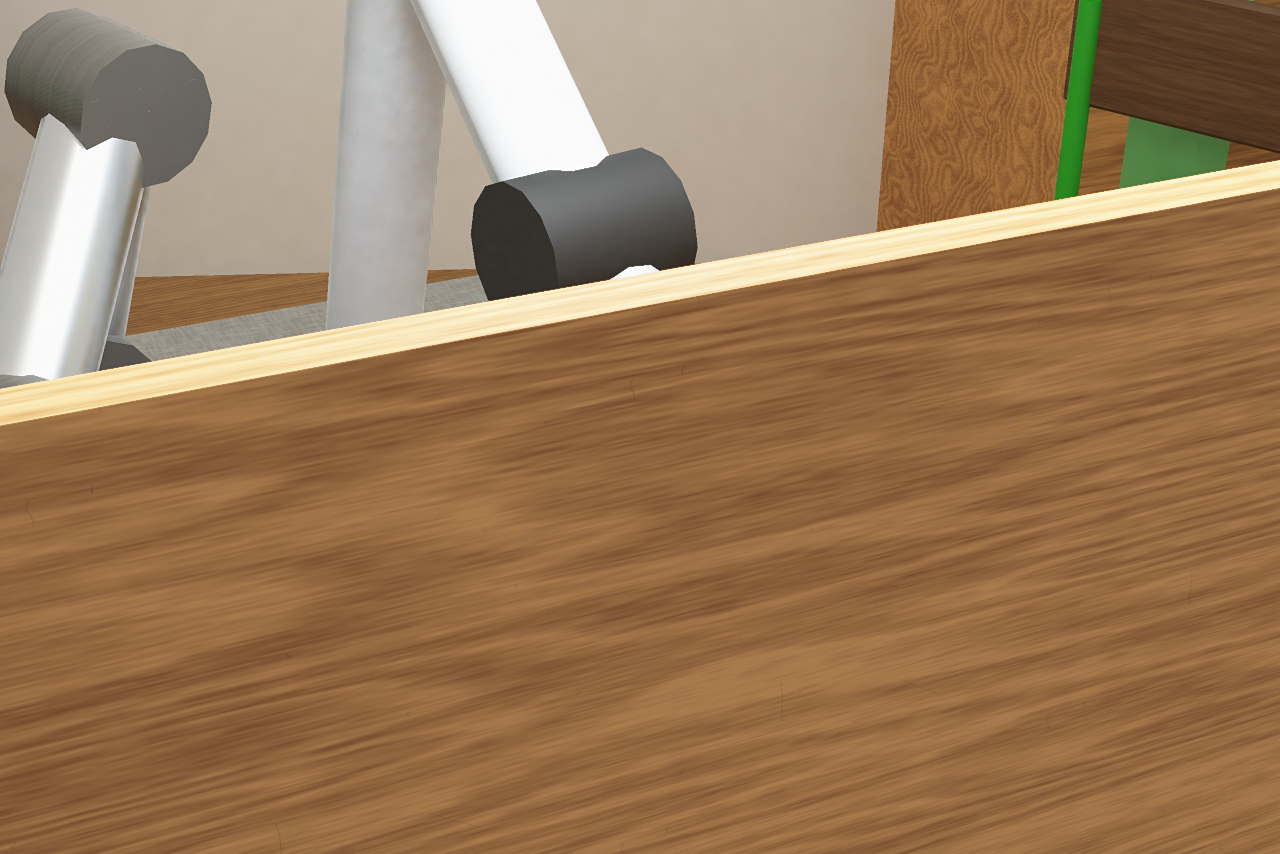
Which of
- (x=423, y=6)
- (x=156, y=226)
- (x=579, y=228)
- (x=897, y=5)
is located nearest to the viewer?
(x=579, y=228)

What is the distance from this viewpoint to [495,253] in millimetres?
1031

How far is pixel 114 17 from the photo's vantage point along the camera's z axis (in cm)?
333.3

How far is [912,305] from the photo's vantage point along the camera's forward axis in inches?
23.82

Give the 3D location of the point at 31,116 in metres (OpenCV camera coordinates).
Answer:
(-0.374, -0.191, 1.227)

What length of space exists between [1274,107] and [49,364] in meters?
1.53

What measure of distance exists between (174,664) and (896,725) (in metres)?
0.26

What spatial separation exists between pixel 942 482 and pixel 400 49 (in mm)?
607

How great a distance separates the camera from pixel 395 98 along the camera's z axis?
46.08 inches

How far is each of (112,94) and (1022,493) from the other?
2.353 ft

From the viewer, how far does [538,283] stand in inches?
39.55

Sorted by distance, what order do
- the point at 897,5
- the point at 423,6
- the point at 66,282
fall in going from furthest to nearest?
the point at 897,5 → the point at 66,282 → the point at 423,6

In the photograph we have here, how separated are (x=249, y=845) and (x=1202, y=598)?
35.5 cm

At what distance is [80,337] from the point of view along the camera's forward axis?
1.16 m

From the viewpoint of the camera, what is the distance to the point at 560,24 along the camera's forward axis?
11.219ft

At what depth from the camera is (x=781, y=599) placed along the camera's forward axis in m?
0.64

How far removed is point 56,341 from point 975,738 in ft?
2.14

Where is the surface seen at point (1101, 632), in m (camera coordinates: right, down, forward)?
(0.164, 0.073, 0.711)

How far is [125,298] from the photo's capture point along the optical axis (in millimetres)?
1265

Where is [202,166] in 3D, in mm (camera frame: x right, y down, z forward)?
(-762, -453, 3472)

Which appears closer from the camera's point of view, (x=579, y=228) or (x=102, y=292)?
(x=579, y=228)

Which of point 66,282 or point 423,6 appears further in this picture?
point 66,282

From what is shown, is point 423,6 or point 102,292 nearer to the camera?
point 423,6
